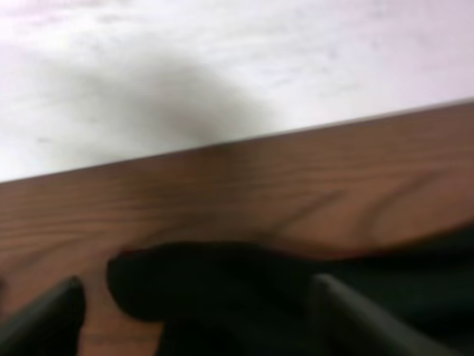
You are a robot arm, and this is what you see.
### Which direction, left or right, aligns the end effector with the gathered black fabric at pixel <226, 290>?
right

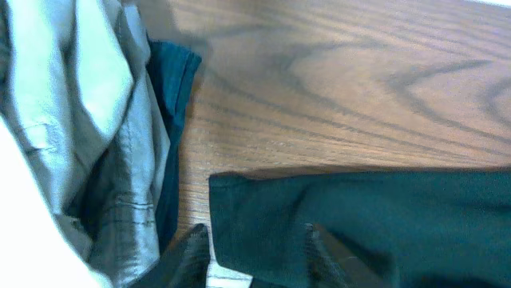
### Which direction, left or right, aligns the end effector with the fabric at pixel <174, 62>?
left

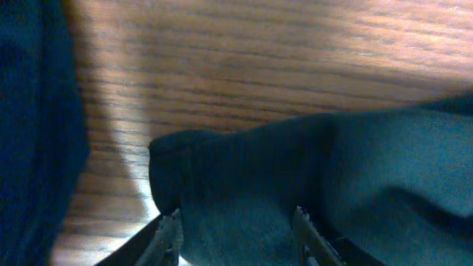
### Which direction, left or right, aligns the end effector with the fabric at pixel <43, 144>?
left

